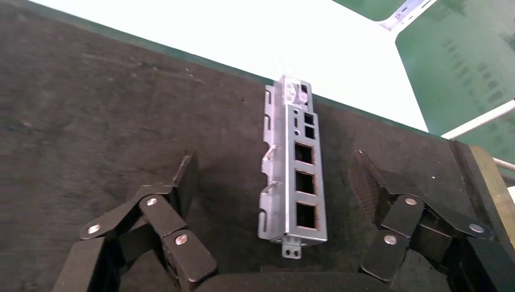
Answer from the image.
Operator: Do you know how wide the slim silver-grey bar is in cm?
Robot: 4.1 cm.
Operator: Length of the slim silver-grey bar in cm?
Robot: 13.2 cm.
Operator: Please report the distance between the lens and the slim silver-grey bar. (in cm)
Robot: 16.6 cm.
